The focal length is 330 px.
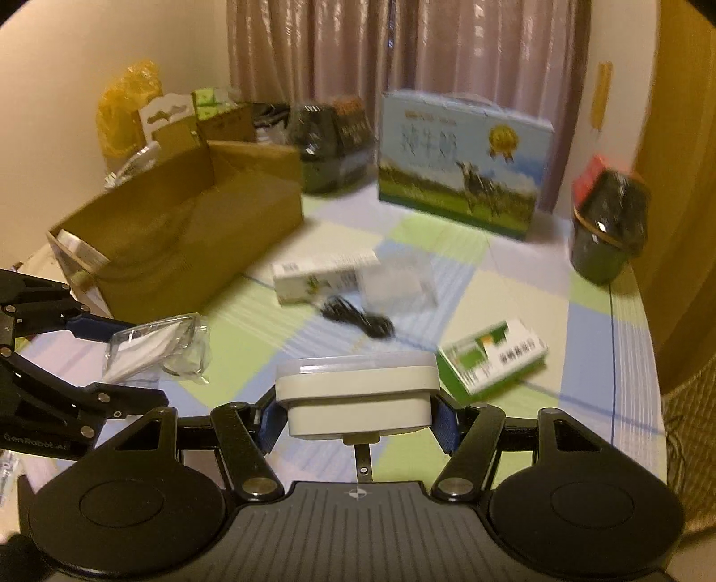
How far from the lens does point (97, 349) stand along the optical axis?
32.6 cm

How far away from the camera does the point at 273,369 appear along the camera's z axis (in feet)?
1.072

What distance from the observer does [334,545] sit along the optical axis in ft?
0.141

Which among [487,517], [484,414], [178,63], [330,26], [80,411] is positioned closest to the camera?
[487,517]

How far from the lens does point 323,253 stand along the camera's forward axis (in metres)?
0.472

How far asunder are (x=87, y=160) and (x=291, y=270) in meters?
1.612

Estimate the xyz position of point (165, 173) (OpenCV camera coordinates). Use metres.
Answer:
(-0.318, -0.227, 0.455)

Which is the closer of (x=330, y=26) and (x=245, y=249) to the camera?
(x=245, y=249)

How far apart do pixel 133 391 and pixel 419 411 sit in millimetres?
156

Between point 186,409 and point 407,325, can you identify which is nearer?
point 186,409

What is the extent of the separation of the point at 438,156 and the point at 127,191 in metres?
0.494

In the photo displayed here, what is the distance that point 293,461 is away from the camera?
254 mm

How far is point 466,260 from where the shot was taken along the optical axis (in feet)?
1.527

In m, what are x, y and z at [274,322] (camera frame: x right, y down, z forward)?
(-0.094, 0.014, 0.376)

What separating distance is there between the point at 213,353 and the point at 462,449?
0.321m

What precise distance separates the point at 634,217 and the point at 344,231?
0.450 metres

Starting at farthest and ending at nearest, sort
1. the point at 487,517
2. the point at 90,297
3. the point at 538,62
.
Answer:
the point at 538,62
the point at 90,297
the point at 487,517

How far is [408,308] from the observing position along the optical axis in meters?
0.394

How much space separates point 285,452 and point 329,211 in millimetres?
421

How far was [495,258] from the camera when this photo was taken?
470 mm

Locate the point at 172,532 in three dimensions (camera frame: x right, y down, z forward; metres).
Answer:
(-0.030, 0.036, 0.039)

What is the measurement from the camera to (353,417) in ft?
0.342

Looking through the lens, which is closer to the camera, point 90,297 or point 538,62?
point 90,297
